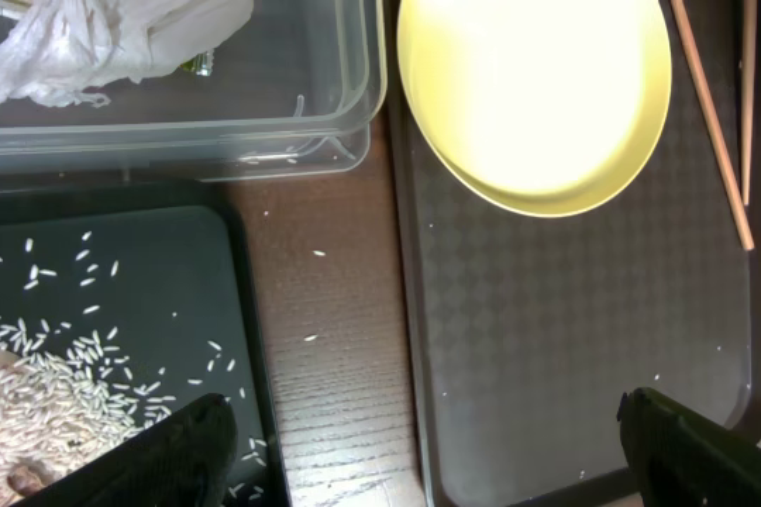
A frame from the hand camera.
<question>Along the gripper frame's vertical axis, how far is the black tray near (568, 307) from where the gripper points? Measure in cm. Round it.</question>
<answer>10 centimeters down</answer>
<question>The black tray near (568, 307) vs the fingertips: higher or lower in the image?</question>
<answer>higher</answer>
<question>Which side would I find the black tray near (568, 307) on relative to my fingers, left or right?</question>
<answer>right</answer>
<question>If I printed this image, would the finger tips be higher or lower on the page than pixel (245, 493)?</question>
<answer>higher</answer>
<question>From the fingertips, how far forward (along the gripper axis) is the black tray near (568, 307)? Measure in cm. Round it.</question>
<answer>19 centimeters</answer>
